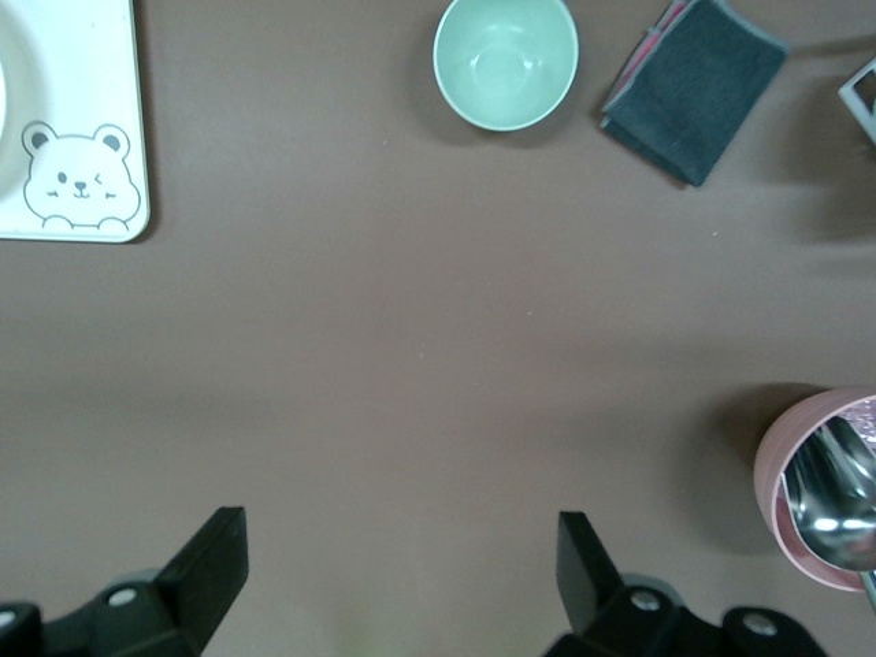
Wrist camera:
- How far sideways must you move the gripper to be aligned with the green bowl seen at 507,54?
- Best guess: 7.3 cm right.
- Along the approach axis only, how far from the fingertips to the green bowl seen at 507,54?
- Something like 34.4 cm.
